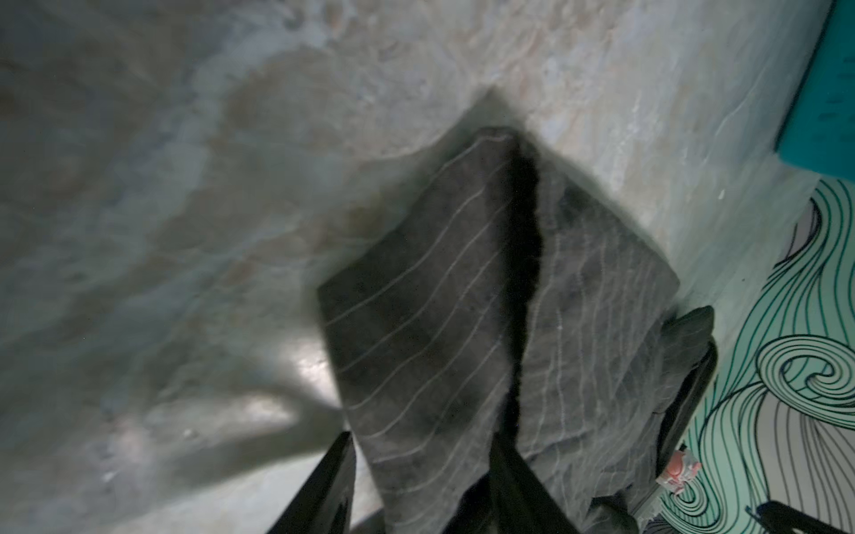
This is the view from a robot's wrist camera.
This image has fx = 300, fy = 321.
You point straight at the cloth at (494, 319) after moving 1.0 inches to the right and 1.1 inches up.
Projected onto the approach axis, the distance from the fingertips to the cloth at (494, 319) comes to 0.9 inches.
